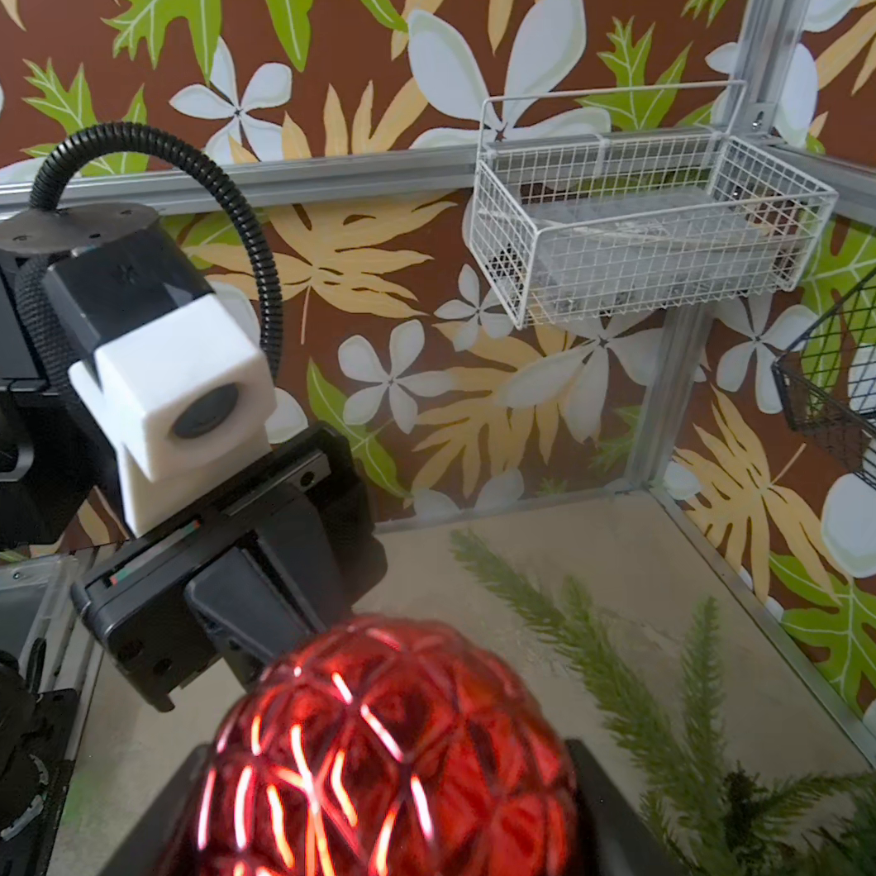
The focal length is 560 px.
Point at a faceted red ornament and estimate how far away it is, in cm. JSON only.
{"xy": [387, 807], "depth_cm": 6.2}
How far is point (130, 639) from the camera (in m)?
0.164
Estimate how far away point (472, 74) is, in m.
0.504
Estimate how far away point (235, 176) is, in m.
0.485
